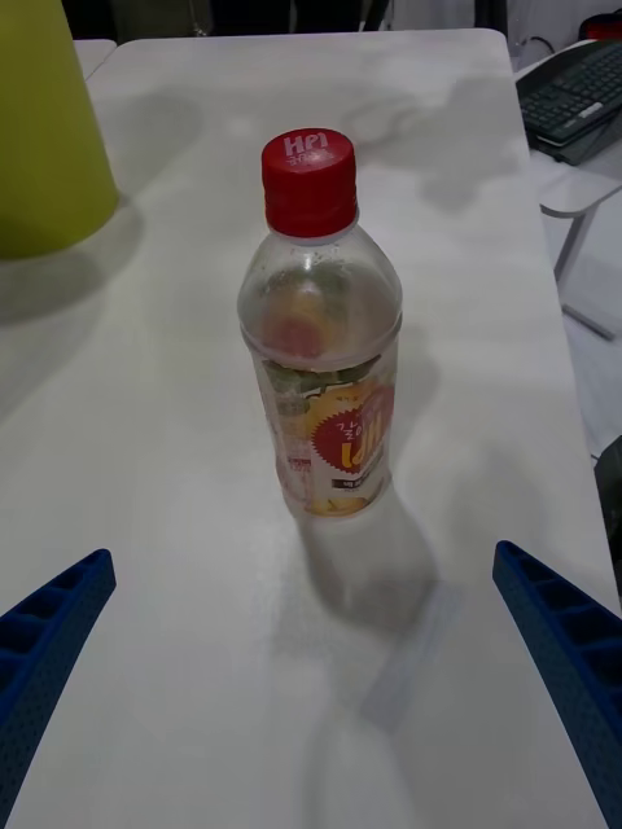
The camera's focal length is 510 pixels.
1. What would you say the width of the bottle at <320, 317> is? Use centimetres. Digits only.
6.4
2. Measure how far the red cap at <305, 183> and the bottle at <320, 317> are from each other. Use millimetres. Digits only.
48
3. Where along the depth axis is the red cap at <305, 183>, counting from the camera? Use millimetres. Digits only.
154
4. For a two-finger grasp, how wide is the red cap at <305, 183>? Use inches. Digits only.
1.1
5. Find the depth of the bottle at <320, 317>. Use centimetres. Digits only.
18.6
